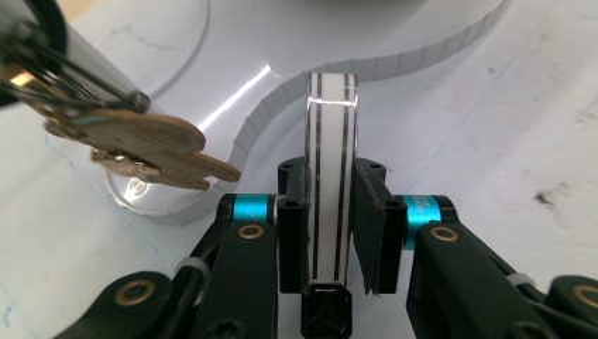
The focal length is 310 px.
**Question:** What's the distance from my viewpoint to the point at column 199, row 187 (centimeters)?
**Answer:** 11.1 cm

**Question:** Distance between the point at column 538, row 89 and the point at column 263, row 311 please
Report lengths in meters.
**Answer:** 0.144 m

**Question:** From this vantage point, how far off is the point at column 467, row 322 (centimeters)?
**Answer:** 4.6 cm

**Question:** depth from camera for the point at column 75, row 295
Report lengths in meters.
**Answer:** 0.126 m

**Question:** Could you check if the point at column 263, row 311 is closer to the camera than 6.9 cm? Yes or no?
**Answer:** yes

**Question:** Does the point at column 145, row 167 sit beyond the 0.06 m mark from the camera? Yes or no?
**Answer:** yes

